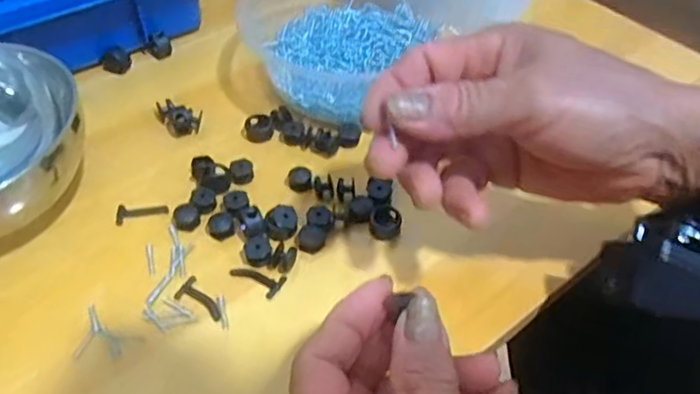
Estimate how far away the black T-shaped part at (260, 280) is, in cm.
29.7
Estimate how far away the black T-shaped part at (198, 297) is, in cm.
28.8
